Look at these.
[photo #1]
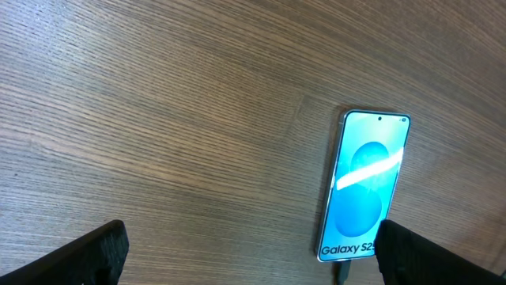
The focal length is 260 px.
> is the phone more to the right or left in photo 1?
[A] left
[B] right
[B]
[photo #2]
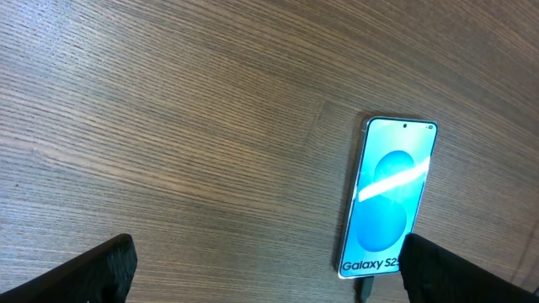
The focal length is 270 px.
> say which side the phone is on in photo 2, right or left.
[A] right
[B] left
[A]
